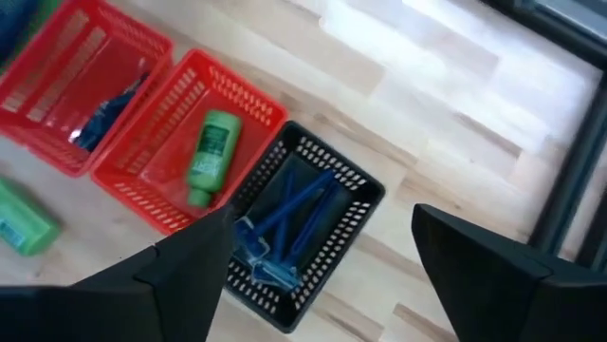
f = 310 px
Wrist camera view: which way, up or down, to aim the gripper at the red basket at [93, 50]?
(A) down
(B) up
(B)

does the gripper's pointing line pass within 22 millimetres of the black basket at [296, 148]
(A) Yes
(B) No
(B)

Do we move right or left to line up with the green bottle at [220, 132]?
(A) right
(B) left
(B)

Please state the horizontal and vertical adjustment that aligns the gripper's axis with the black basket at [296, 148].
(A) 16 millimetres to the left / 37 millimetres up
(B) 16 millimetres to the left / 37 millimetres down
(B)

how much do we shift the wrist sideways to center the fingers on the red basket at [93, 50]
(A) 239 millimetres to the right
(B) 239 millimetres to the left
(B)

